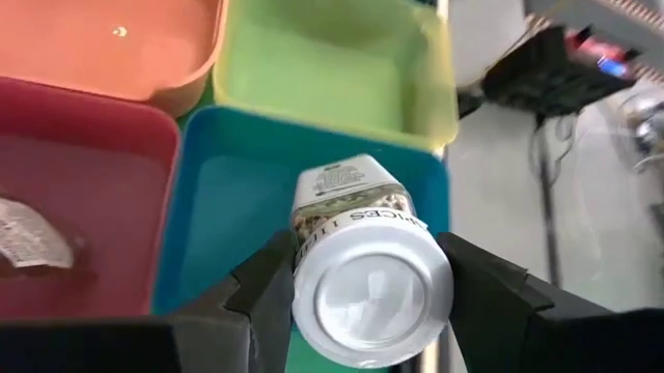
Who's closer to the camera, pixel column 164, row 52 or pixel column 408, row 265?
pixel column 408, row 265
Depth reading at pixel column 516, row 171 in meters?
1.64 m
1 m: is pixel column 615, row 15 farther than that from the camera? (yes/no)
yes
